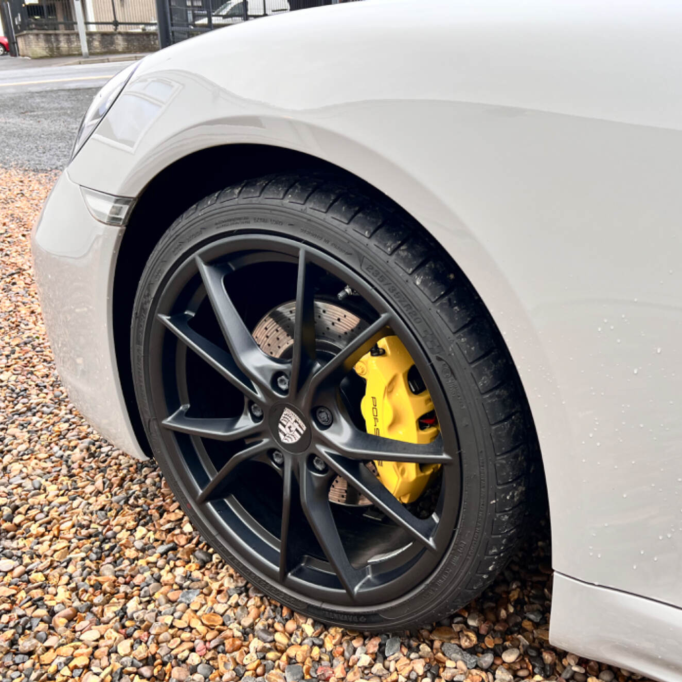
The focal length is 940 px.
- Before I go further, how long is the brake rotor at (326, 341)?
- Around 0.33 m
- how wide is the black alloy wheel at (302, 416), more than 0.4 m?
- Yes
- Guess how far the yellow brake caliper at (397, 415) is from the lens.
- Around 1.32 m
